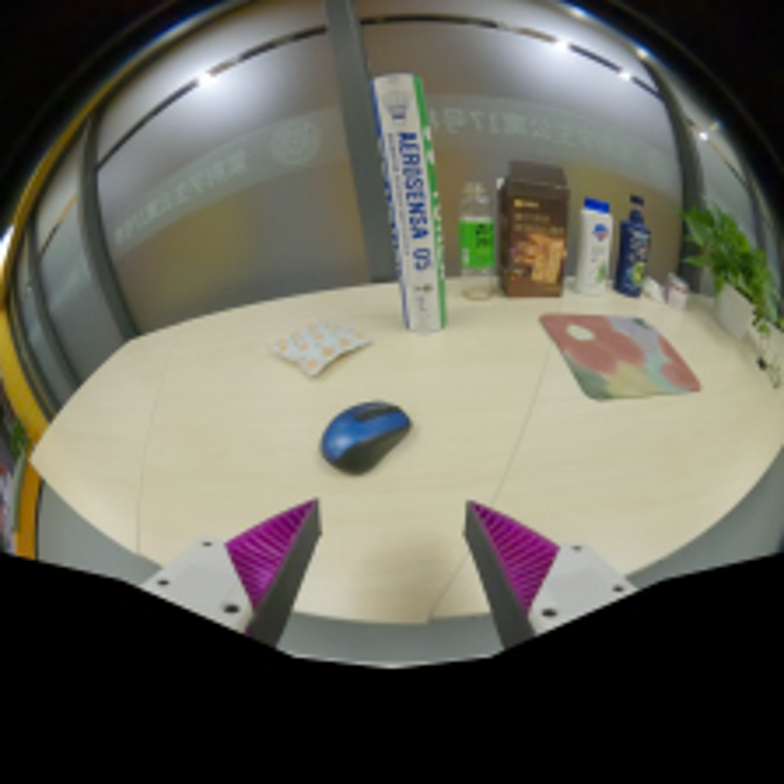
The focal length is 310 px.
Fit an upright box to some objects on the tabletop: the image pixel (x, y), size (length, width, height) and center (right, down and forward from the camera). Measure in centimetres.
1. blue computer mouse: [362, 435], [8.0, 4.6, 3.9], [-2.4, 4.5, 28.3] cm

